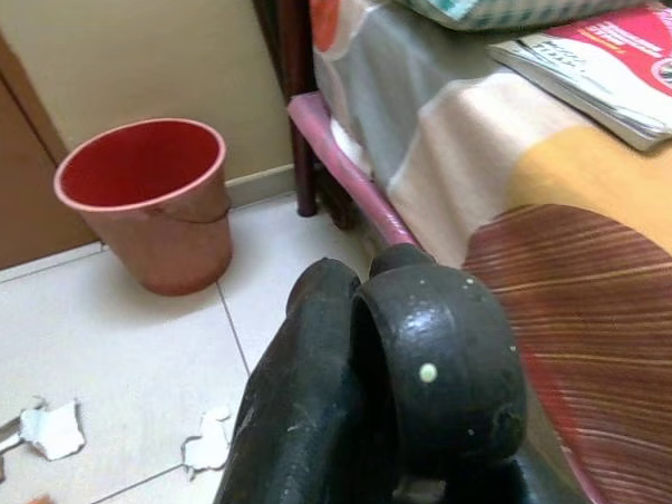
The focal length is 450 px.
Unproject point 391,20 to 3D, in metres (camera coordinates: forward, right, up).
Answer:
(0.536, 0.067, 0.276)

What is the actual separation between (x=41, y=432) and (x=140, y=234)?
0.37 m

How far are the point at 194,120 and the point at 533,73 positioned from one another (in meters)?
0.70

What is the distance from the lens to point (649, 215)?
1.086 ft

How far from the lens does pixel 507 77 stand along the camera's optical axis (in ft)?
1.45

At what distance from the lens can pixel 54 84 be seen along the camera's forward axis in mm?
807

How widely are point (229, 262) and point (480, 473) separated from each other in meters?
0.96

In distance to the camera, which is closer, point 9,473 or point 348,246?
point 9,473

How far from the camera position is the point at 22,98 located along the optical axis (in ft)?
2.64

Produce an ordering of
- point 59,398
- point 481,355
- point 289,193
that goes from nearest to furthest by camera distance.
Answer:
point 481,355, point 59,398, point 289,193

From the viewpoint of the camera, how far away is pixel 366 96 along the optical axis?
0.62 meters

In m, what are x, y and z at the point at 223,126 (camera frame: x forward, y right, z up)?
(0.970, -0.240, 0.269)

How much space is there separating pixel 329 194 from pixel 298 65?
0.31 metres

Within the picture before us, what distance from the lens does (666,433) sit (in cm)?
32.5

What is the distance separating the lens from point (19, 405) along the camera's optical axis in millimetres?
813

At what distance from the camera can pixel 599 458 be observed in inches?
14.92

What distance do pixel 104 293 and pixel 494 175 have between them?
85.1 cm

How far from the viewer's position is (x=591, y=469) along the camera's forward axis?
388 mm

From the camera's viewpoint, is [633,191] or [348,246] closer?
[633,191]

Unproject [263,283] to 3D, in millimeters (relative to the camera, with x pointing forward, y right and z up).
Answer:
(968, -154, -67)

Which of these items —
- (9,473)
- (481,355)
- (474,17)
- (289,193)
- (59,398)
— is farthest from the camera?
(289,193)

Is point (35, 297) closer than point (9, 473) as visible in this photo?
No

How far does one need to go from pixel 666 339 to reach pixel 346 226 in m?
0.77
